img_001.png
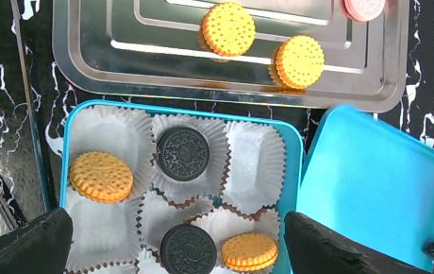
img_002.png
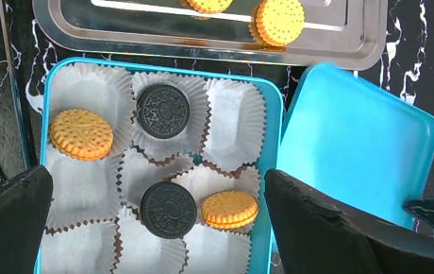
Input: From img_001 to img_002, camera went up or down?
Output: Down
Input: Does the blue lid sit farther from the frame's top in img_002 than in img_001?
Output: No
